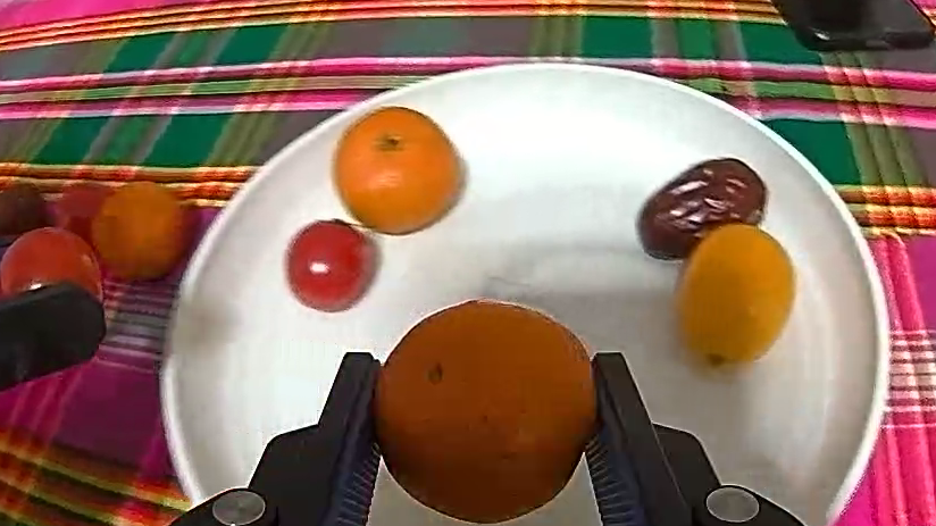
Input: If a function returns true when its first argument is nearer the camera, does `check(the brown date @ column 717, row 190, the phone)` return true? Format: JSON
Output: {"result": "yes"}
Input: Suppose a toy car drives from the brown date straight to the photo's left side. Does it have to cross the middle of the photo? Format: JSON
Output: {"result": "yes"}
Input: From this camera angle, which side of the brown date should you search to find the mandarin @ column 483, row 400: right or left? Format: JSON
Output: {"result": "left"}
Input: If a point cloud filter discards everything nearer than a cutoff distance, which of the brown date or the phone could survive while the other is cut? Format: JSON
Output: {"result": "the phone"}
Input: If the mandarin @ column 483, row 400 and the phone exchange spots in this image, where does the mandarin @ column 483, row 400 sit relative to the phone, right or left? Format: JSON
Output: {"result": "right"}
